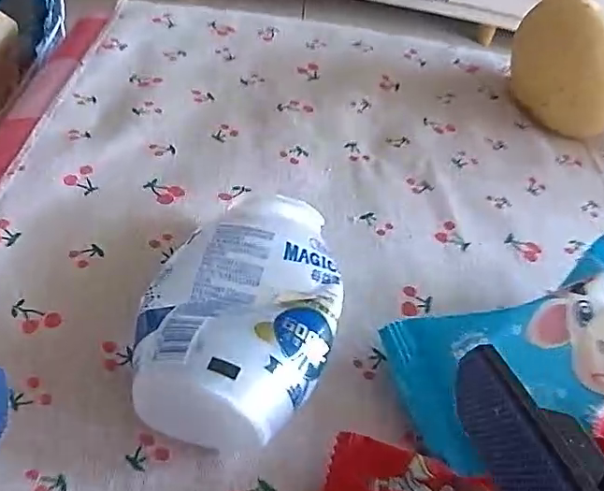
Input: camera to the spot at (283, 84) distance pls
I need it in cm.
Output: 29.6 cm.
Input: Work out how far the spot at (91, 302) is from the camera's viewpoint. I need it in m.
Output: 0.185 m.
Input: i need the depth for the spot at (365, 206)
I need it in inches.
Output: 9.5 in.
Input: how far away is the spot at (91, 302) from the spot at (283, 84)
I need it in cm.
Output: 16.5 cm.
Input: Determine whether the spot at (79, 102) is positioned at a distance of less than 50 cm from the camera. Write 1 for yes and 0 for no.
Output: 1
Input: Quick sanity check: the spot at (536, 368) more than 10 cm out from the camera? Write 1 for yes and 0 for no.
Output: 1
